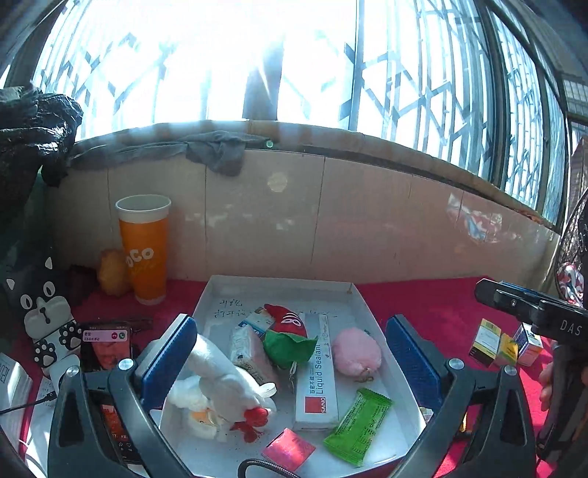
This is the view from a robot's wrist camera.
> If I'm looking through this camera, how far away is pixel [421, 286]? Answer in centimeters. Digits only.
47.8
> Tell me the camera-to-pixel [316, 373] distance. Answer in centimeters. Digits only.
22.3
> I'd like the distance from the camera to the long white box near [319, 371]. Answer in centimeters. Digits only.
22.5
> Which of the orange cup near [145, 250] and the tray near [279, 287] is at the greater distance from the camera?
tray
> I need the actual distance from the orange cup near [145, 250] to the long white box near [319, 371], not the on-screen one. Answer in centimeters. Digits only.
27.6
